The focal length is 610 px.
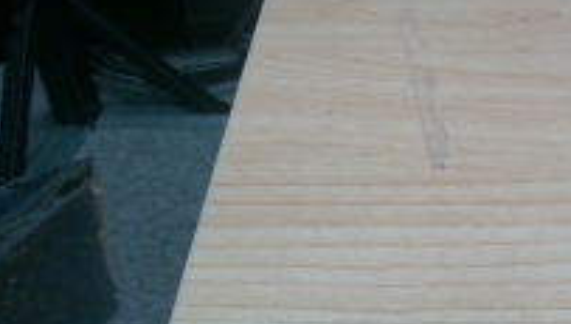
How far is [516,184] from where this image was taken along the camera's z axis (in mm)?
232

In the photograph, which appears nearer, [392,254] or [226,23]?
[392,254]

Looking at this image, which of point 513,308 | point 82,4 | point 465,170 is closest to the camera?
point 513,308

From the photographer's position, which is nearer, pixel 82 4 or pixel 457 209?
pixel 457 209

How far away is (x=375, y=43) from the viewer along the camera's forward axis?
33.0 cm

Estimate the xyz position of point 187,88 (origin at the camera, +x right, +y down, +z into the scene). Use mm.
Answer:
(-198, -150, 1272)

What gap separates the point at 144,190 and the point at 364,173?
0.92 meters

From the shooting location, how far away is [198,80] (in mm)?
1386

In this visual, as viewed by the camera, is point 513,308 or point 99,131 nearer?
point 513,308

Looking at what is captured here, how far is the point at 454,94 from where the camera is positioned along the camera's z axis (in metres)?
0.29

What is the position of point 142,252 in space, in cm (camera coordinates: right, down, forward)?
(-22.5, 14.3, 98.8)

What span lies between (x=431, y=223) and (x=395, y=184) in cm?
2.5

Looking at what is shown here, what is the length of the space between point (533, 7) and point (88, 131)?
3.545 ft

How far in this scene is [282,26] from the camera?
352 mm

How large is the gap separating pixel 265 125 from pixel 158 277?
707 millimetres

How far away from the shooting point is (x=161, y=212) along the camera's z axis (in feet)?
3.50

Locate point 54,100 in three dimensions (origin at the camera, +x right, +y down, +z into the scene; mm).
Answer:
(-454, -123, 1253)

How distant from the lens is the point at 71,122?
50.41 inches

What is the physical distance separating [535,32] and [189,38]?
119.7 centimetres

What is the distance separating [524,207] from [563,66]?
11.6cm

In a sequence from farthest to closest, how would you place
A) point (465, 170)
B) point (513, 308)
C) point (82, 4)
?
point (82, 4) > point (465, 170) > point (513, 308)

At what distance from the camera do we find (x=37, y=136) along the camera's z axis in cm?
128.2

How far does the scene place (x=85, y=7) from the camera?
3.756 ft
